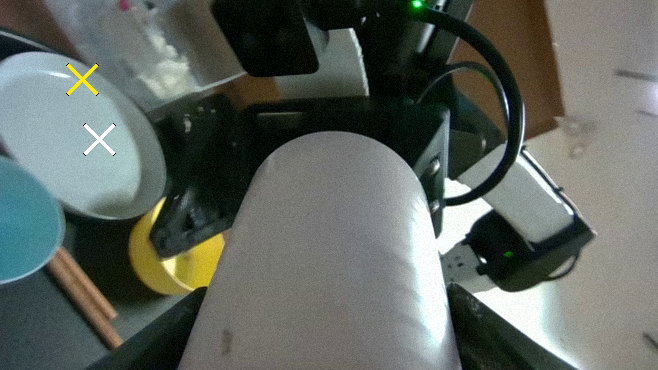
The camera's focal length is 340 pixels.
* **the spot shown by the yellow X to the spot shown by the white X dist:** 72 mm
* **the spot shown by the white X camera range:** 378 mm
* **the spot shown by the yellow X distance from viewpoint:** 380 mm
